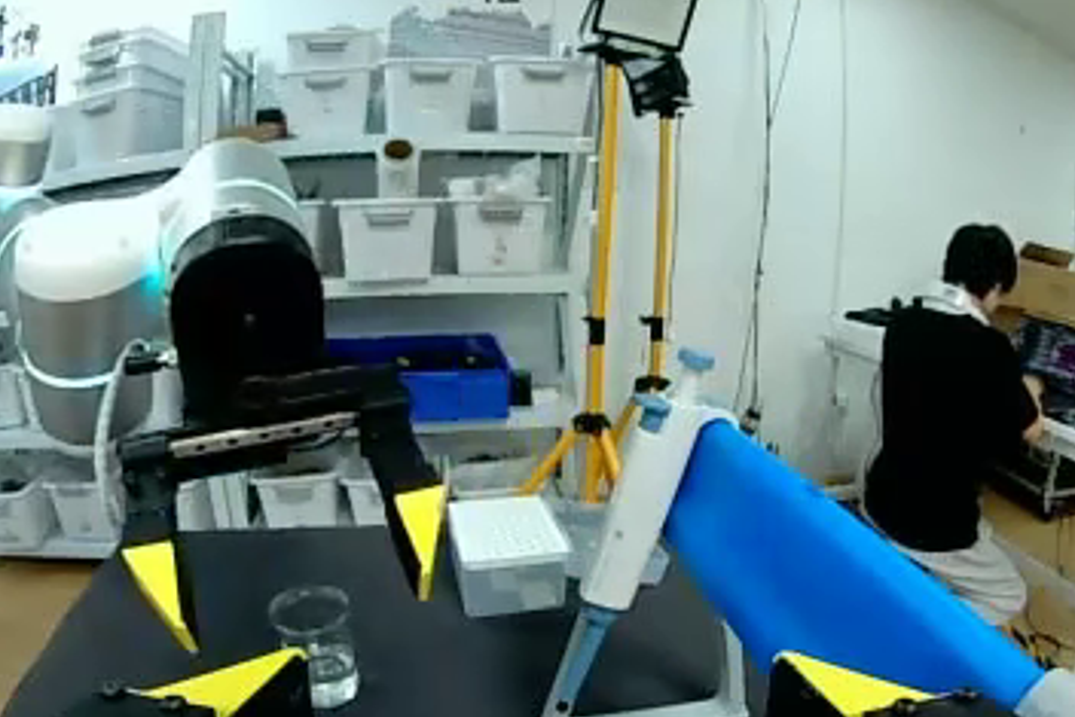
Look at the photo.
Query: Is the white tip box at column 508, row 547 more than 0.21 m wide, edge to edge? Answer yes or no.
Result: No
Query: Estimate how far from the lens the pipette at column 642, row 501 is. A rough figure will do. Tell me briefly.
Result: About 0.32 m from the camera.
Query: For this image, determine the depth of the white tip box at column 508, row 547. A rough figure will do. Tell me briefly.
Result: Its depth is about 0.61 m.
